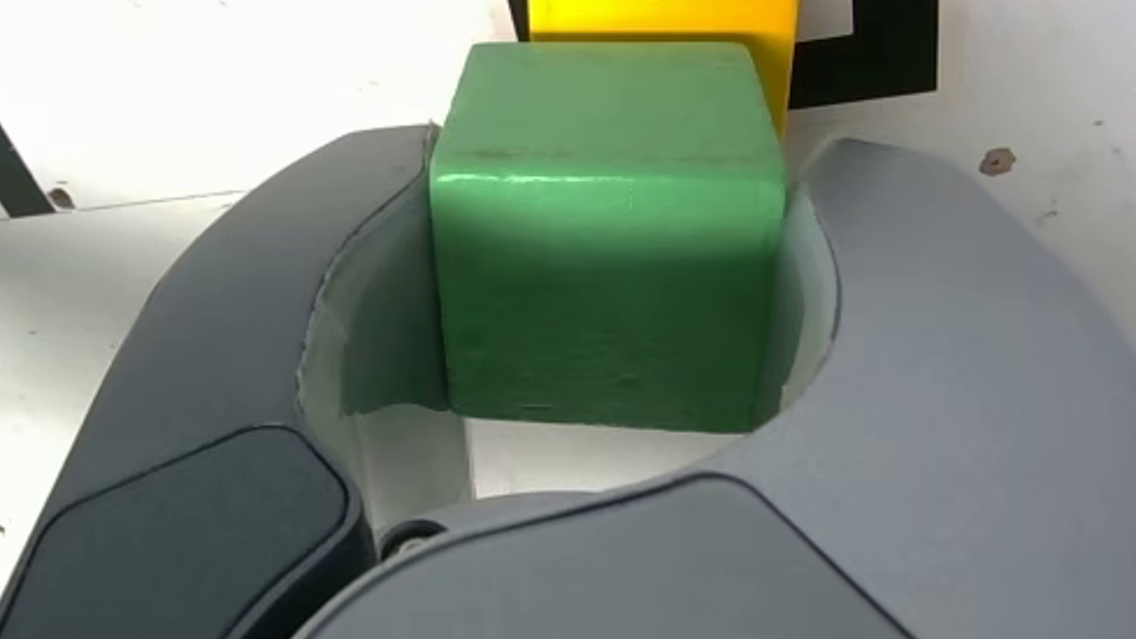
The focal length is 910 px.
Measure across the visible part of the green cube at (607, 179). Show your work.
True size ≈ 5.1 cm
Opposite edges: (607, 45), (607, 424)
Apparent size = 424 − 45 = 379 px
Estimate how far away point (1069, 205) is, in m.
0.224
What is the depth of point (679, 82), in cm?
11.5
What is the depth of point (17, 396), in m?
0.371
